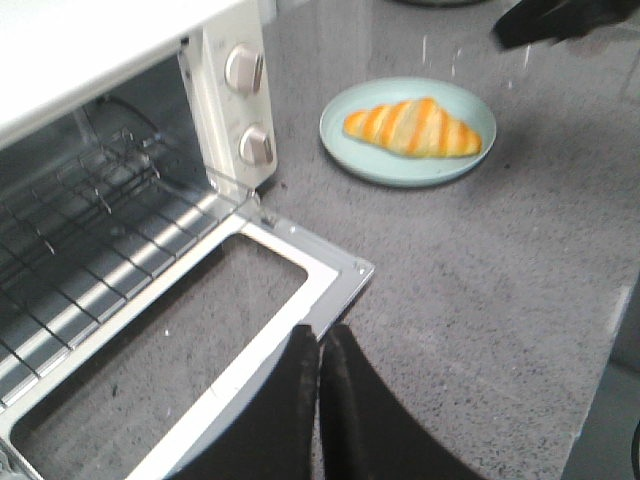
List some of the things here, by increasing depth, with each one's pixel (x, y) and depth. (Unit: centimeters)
white toaster oven: [145, 59]; 33.2 cm
croissant: [410, 128]; 54.2 cm
light blue plate: [376, 165]; 54.9 cm

